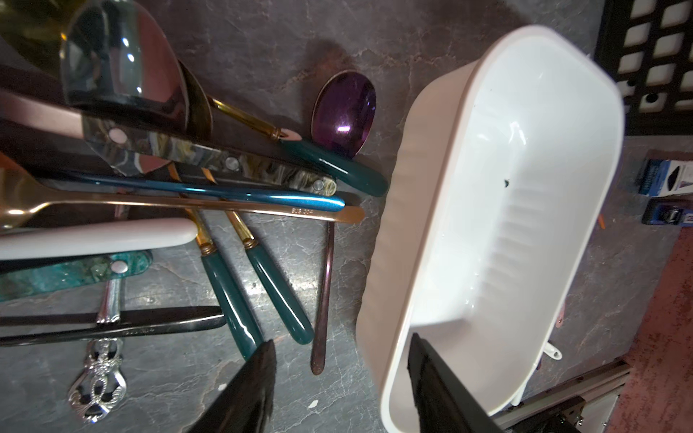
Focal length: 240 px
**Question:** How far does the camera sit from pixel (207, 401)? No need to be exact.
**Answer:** about 17 cm

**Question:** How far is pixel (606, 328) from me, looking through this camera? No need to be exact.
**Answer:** about 44 cm

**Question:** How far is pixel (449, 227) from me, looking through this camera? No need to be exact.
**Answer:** about 22 cm

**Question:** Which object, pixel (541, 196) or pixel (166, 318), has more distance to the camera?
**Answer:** pixel (541, 196)

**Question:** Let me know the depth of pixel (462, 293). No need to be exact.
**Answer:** about 25 cm

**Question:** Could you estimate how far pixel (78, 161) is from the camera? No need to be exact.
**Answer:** about 11 cm

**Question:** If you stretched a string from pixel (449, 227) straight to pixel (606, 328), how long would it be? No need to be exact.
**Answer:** about 47 cm

